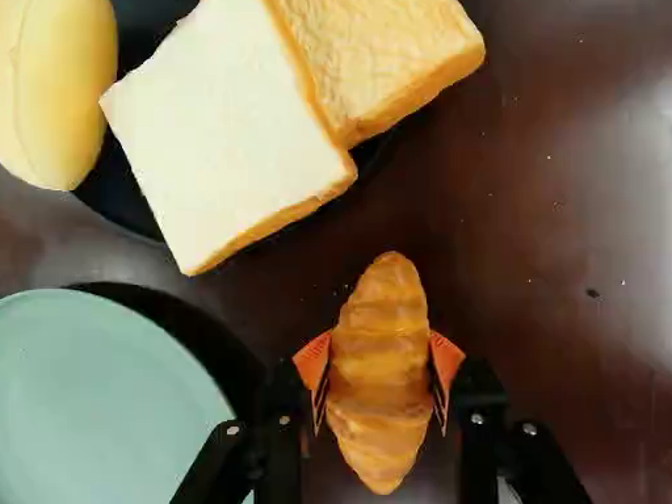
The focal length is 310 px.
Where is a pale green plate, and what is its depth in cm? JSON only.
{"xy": [79, 408], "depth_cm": 22.6}
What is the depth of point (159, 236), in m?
0.191
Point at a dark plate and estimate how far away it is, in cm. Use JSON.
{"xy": [148, 1], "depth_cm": 18.3}
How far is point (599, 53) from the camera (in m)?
0.165
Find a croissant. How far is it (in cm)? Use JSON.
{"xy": [379, 404], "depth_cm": 15.9}
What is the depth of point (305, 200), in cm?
14.7
